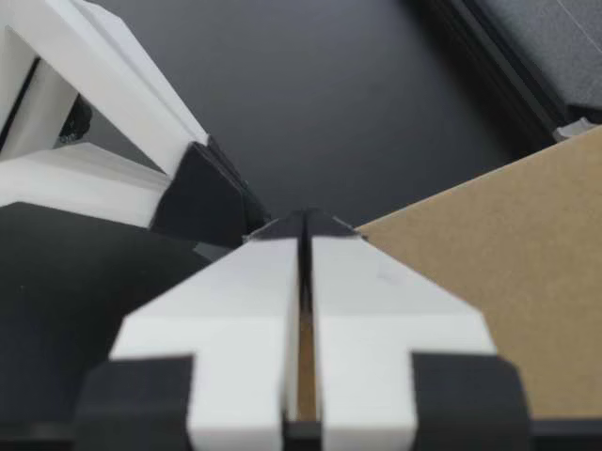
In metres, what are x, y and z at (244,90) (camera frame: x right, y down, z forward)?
(-0.029, -0.078, 0.325)

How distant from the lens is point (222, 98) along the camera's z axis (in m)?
0.32

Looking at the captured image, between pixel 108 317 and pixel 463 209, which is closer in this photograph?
pixel 463 209

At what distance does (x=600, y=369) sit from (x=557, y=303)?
0.063 ft

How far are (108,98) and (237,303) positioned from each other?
0.07 m

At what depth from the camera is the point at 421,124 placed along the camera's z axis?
32.6 cm

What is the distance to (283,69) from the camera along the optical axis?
332 mm

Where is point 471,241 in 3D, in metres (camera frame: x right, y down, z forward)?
(0.047, 0.002, 0.163)

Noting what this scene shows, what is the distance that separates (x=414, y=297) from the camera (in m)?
0.07

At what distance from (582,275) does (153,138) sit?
0.384 ft

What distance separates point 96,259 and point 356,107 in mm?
157

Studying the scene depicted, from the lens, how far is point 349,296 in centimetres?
7.4

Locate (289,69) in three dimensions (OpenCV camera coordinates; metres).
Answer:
(-0.005, -0.091, 0.332)

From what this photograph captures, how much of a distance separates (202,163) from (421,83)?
0.23 metres

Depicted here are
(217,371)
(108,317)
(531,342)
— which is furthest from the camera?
(108,317)

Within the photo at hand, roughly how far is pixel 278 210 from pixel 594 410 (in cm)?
18.2

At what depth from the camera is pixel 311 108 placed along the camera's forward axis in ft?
1.06

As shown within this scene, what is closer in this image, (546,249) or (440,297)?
(440,297)

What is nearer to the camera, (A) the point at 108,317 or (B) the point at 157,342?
(B) the point at 157,342

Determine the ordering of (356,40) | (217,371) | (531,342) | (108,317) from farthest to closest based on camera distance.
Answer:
(356,40)
(108,317)
(531,342)
(217,371)

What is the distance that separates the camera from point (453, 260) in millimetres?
161

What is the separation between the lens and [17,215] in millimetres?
287

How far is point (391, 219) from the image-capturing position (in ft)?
0.54
